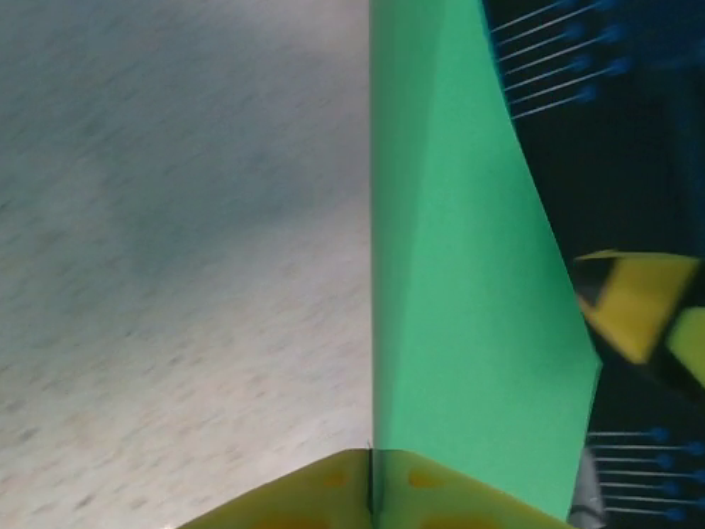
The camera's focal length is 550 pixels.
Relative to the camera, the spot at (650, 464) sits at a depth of 68.0 centimeters.
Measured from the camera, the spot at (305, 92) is 37.8 centimeters away.
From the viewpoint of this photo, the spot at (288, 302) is 33.3 centimeters away.
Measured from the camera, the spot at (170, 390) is 26.3 centimeters away.
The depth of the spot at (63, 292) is 23.2 centimeters.
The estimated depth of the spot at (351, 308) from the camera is 37.9 centimeters.
